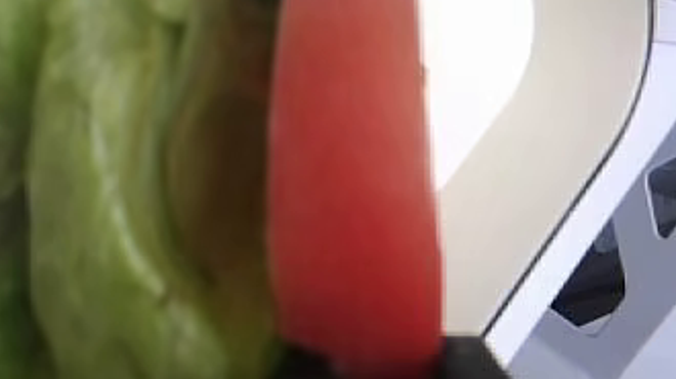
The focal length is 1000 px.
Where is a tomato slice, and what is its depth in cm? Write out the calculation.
Pixel: (351, 193)
Edge pixels: (268, 238), (436, 225)
Apparent size = sqrt((436 - 268)**2 + (238 - 225)**2) = 169 px
Real size ~ 1.7 cm
Depth = focal length * real size / apparent size = 1000 * 1.7 / 169 = 10.1 cm
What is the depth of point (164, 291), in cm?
10.3
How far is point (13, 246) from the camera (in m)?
0.12
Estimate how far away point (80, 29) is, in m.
0.10
